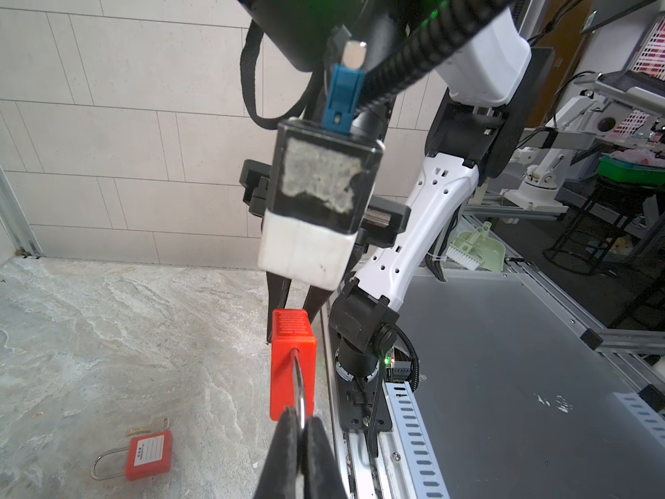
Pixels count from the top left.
<question>Looking at this photo, what's the depth of the point at (167, 263)?
A) 48.7 cm
B) 97.0 cm
C) 68.7 cm</question>
<answer>C</answer>
<question>Is distance camera to the point at (565, 160) smaller than 50 cm?
A) Yes
B) No</question>
<answer>B</answer>
<question>For this image, determine the depth of the point at (401, 456).
A) 69.9 cm
B) 36.8 cm</question>
<answer>B</answer>
<question>does the point at (533, 368) sit further than 26 cm away from the lens
A) Yes
B) No</question>
<answer>A</answer>
<question>From the viewpoint of this shot, is the point at (176, 128) under 30 cm away?
A) No
B) Yes</question>
<answer>A</answer>
<question>Is the point at (511, 251) less than 53 cm from the camera?
A) No
B) Yes</question>
<answer>A</answer>
<question>How far does the camera sit from the point at (171, 107)?
A) 52.9 cm
B) 93.4 cm</question>
<answer>A</answer>
